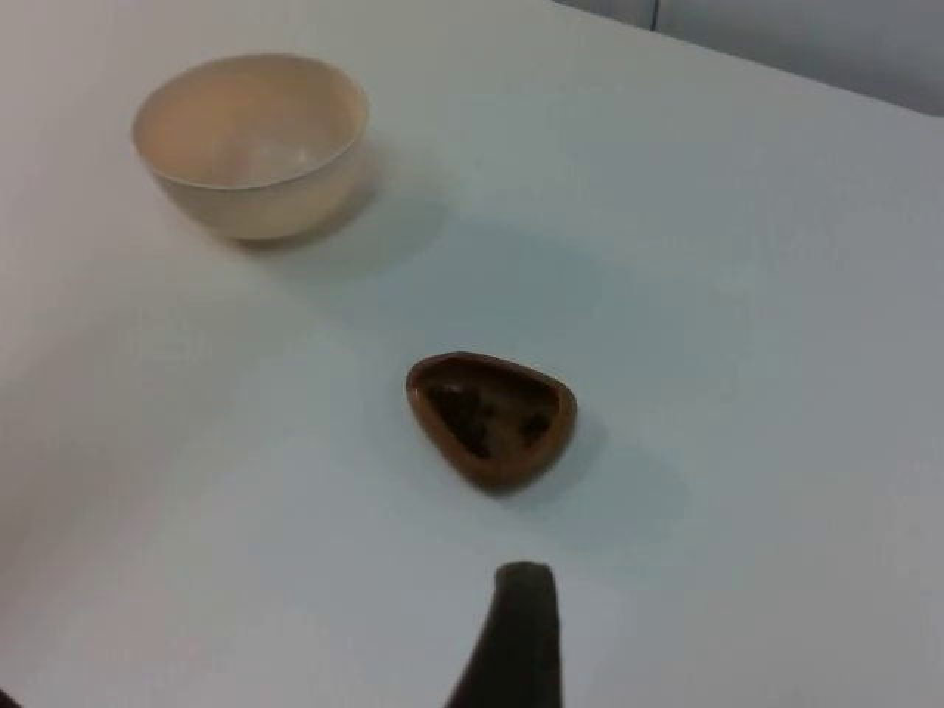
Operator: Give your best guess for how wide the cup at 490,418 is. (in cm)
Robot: 8.7 centimeters
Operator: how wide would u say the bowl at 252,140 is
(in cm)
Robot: 13.6 centimeters
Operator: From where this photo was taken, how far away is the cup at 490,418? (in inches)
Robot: 18.8 inches
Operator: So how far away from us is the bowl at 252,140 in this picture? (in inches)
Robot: 24.7 inches
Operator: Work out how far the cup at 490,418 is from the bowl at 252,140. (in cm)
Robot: 28.7 centimeters
